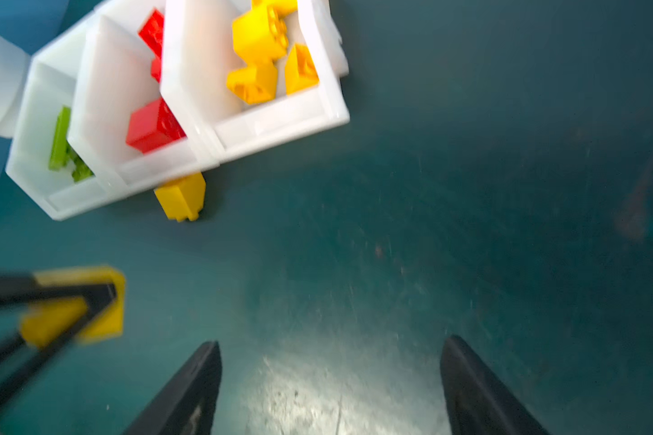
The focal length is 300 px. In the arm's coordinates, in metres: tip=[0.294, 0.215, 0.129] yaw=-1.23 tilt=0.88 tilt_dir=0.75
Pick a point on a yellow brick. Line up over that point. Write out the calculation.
Yellow brick: at (258, 28)
Going straight down, the gripper lands at: (394, 323)
Error right in the picture ≈ -0.092 m
Error up in the picture ≈ 0.228 m
Picture right, in the arm's axes = (cos(yaw), sin(yaw)) = (cos(-1.23), sin(-1.23)) = (0.334, -0.942)
Picture up, in the arm's axes = (-sin(yaw), cos(yaw)) = (0.942, 0.334)
Move = error right × picture right + error up × picture up = -0.092 × (0.334, -0.942) + 0.228 × (0.942, 0.334) = (0.184, 0.163) m
Goal = tip + move = (0.294, 0.215) + (0.184, 0.163) = (0.478, 0.378) m
Distance to move = √(0.184² + 0.163²) = 0.246 m
Lined up before the move (within 0.02 m)? 0.246 ≥ 0.02, so no
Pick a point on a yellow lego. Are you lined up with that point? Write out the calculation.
Yellow lego: at (180, 195)
Going straight down, the gripper lands at: (394, 323)
Error right in the picture ≈ -0.177 m
Error up in the picture ≈ 0.097 m
Picture right, in the arm's axes = (cos(yaw), sin(yaw)) = (cos(-1.23), sin(-1.23)) = (0.334, -0.942)
Picture up, in the arm's axes = (-sin(yaw), cos(yaw)) = (0.942, 0.334)
Move = error right × picture right + error up × picture up = -0.177 × (0.334, -0.942) + 0.097 × (0.942, 0.334) = (0.032, 0.199) m
Goal = tip + move = (0.294, 0.215) + (0.032, 0.199) = (0.326, 0.414) m
Distance to move = √(0.032² + 0.199²) = 0.202 m
Lined up (within 0.02 m)? 0.202 ≥ 0.02, so no
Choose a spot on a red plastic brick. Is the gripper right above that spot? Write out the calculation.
Red plastic brick: at (153, 129)
Going straight down, the gripper lands at: (394, 323)
Error right in the picture ≈ -0.181 m
Error up in the picture ≈ 0.144 m
Picture right, in the arm's axes = (cos(yaw), sin(yaw)) = (cos(-1.23), sin(-1.23)) = (0.334, -0.942)
Picture up, in the arm's axes = (-sin(yaw), cos(yaw)) = (0.942, 0.334)
Move = error right × picture right + error up × picture up = -0.181 × (0.334, -0.942) + 0.144 × (0.942, 0.334) = (0.075, 0.219) m
Goal = tip + move = (0.294, 0.215) + (0.075, 0.219) = (0.369, 0.434) m
Distance to move = √(0.075² + 0.219²) = 0.231 m
Lined up (within 0.02 m)? 0.231 ≥ 0.02, so no
